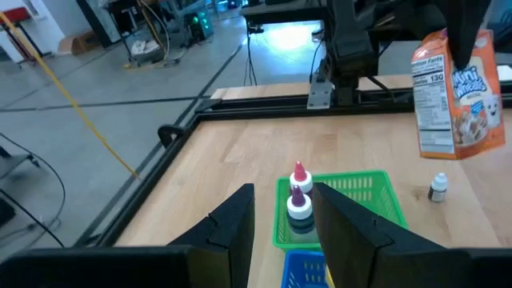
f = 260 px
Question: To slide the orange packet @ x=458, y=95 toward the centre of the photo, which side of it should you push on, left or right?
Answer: right

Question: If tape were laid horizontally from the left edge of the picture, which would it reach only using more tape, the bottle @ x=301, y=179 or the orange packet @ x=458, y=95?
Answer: the orange packet

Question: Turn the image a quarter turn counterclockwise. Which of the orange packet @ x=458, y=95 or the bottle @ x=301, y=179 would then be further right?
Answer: the bottle

